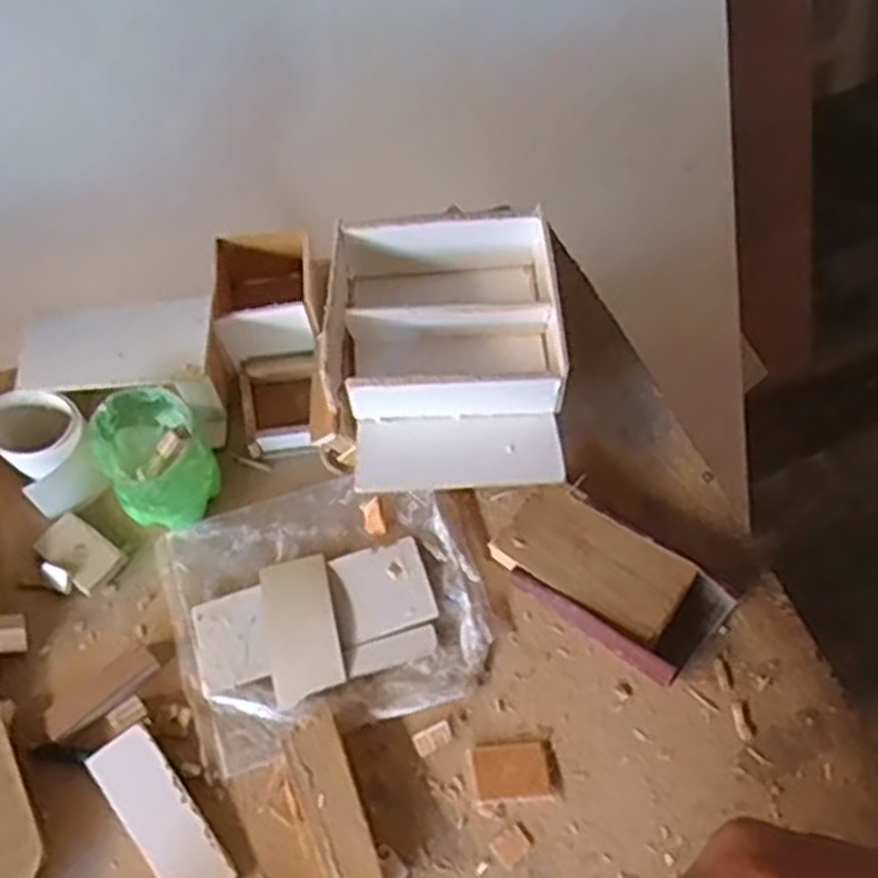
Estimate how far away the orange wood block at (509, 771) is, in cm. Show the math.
Edge pixels: (471, 771), (558, 771)
Real size ~ 4.5 cm
Apparent size = 558 - 471 = 87 px
Focal length ~ 870 px
Depth = focal length * real size / apparent size = 870 * 4.5 / 87 = 45.0 cm
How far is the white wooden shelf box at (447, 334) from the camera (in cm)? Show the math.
Edge pixels: (447, 213), (447, 489)
Real size ~ 16.7 cm
Apparent size = 489 - 213 = 276 px
Depth = focal length * real size / apparent size = 870 * 16.7 / 276 = 52.6 cm
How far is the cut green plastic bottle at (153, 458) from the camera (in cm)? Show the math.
Edge pixels: (117, 390), (191, 525)
Real size ~ 8.8 cm
Apparent size = sqrt((191 - 117)**2 + (525 - 390)**2) = 154 px
Depth = focal length * real size / apparent size = 870 * 8.8 / 154 = 49.7 cm
